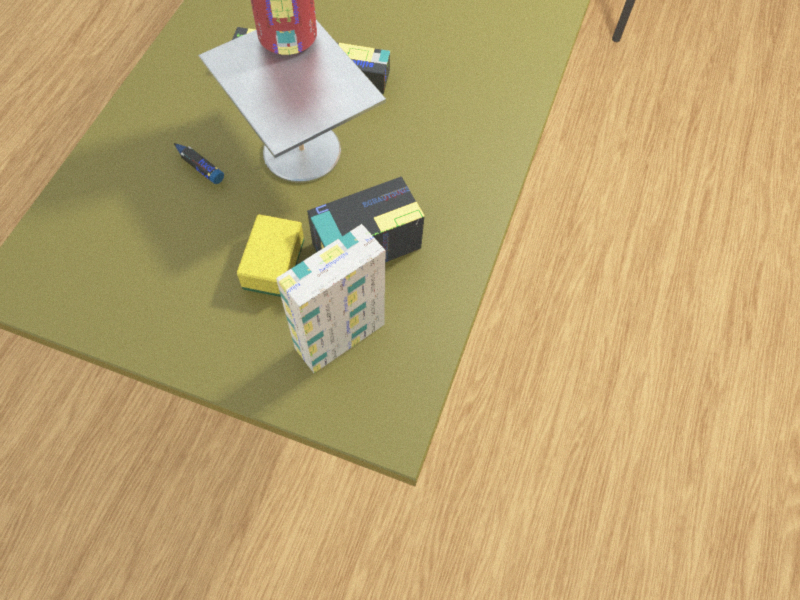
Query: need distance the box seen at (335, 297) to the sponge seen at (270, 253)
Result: 17.3 cm
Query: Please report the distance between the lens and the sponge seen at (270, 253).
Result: 83.1 cm
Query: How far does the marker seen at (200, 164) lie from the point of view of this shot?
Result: 91.4 cm
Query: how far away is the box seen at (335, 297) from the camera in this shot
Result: 69.2 cm
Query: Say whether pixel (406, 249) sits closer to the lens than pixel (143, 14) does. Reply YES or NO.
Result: YES
